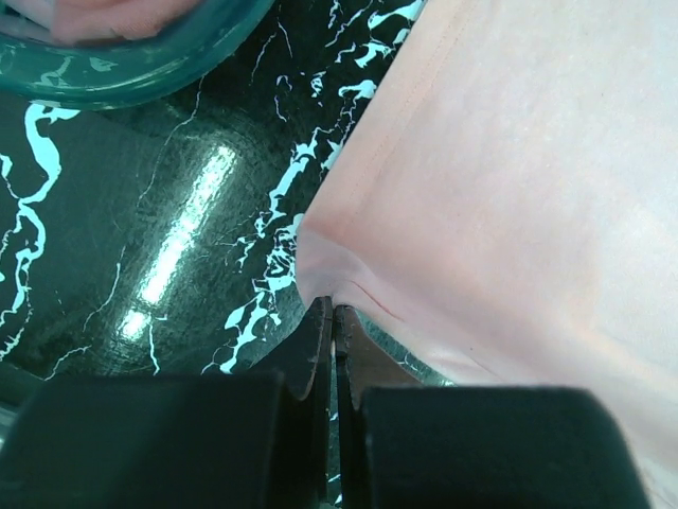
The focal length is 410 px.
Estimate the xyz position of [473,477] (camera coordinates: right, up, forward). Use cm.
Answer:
(1.1, -1.7, 3.3)

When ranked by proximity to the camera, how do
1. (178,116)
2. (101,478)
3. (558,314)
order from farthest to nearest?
1. (558,314)
2. (178,116)
3. (101,478)

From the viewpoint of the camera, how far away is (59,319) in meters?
0.223

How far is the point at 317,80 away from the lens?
215mm

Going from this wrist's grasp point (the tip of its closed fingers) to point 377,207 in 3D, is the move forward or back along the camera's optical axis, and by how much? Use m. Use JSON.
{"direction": "forward", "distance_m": 0.081}

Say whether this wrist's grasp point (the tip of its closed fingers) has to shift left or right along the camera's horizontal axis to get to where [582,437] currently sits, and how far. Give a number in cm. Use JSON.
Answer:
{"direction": "right", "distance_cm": 2.0}

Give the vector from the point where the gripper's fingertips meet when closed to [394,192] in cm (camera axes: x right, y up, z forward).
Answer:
(3.2, 5.6, 8.0)

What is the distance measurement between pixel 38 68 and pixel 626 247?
11.97 inches

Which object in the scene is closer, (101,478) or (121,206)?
(101,478)

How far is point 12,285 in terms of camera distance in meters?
0.217

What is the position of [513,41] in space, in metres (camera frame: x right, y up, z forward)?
(0.094, 0.118, 0.223)

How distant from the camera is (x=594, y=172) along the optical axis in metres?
0.242

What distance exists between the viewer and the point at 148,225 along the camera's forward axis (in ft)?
0.720

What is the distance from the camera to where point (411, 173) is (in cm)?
22.9

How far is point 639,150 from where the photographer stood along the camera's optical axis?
24.2 centimetres

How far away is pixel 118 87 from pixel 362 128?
125mm

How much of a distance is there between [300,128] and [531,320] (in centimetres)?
17.9

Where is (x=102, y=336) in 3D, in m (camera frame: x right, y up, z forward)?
(-0.133, -0.044, 0.228)

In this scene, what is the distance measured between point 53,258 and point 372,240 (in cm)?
17.1

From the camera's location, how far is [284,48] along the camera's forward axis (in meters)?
0.210

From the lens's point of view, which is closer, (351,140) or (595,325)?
(351,140)

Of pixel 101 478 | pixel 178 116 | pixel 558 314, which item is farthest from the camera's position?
pixel 558 314

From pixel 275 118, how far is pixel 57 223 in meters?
0.127

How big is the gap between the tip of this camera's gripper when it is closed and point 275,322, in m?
0.097

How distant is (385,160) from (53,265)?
18.6 cm

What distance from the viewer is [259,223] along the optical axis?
22.6 centimetres
